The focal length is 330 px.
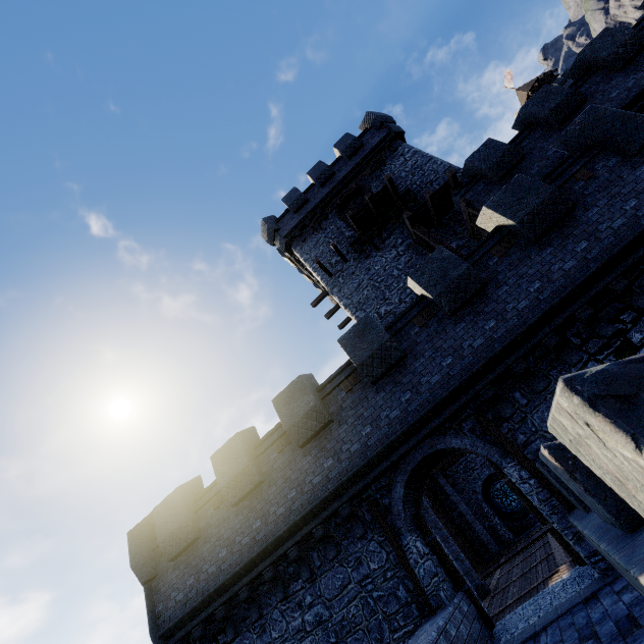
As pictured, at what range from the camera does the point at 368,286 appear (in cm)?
1764

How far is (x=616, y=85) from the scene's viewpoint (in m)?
12.6

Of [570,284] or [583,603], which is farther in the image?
[570,284]

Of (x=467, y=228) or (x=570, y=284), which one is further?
(x=467, y=228)

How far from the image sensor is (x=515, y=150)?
1328 centimetres

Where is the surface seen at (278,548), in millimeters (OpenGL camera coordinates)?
(-1250, -6578, -9450)

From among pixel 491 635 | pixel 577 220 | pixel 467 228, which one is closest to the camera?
pixel 491 635

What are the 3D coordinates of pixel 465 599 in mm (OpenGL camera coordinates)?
(3349, -6478, -7605)

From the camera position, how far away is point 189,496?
11.5m

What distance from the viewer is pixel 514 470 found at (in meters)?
7.58

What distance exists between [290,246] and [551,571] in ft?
65.4

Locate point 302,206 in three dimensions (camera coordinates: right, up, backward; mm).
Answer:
(-1345, 7950, -22392)

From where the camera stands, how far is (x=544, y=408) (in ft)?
25.9

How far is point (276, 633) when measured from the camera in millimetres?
8906

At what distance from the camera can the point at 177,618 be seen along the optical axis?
32.7 ft

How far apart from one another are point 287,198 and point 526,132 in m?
14.3

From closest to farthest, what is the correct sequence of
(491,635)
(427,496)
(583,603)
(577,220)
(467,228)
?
(583,603) → (491,635) → (577,220) → (467,228) → (427,496)

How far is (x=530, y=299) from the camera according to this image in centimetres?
858

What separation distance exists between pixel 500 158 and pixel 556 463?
1364cm

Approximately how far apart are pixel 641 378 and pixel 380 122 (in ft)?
79.3

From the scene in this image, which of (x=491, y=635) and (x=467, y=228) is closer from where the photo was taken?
(x=491, y=635)

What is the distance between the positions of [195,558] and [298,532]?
3.97m

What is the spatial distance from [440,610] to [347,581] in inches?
94.5
